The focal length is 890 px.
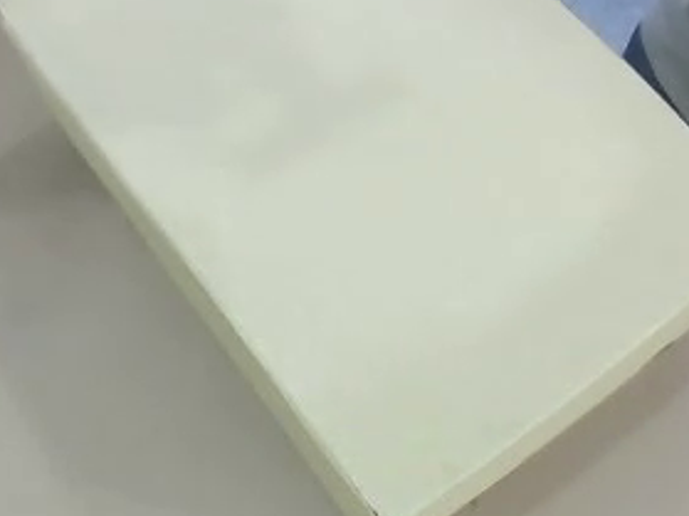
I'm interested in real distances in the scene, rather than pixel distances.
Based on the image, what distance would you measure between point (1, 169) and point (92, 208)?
0.074 m

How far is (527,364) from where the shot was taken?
34.4cm

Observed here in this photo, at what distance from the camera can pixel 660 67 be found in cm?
70.4

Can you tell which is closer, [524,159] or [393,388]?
[393,388]

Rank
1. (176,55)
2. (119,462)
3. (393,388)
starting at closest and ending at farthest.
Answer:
1. (393,388)
2. (176,55)
3. (119,462)

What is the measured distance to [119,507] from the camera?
0.443 m

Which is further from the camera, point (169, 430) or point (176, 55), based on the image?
point (169, 430)

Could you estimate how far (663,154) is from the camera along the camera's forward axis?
1.245 feet

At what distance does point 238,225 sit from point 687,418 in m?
0.259

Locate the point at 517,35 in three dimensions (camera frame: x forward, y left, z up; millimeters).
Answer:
(409, -82, 105)

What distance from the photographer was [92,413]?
18.33 inches

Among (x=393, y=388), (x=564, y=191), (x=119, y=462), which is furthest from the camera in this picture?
(x=119, y=462)

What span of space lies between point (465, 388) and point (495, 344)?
22 millimetres

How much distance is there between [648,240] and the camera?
36.3cm

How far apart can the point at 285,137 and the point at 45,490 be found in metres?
0.228

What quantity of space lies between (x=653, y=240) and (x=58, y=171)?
352 millimetres

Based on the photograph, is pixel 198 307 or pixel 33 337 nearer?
pixel 198 307

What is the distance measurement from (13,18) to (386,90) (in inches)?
7.67

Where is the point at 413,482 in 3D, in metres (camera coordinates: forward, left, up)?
(0.326, -0.027, -0.082)

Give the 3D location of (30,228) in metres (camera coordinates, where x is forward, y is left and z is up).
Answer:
(0.518, 0.187, 0.021)

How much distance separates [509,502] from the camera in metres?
0.437

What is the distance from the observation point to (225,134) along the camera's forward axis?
39.4 cm

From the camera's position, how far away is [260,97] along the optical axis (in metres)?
0.401
